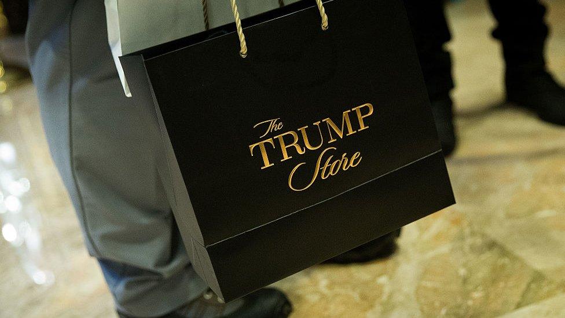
Depth reading at point column 125, row 225?
1125 mm.

How far does the camera sit from the black boot at column 369, row 250?
1273 mm.

Point column 424, row 185 is less than 500 mm from camera, true?
Nope.

Depth to point column 198, row 86, please.
908 mm.

Distance between the black boot at column 369, row 250 and point column 424, row 185 please
273 mm.

Tell me the distance between the camera and point column 290, row 247.
974 mm.

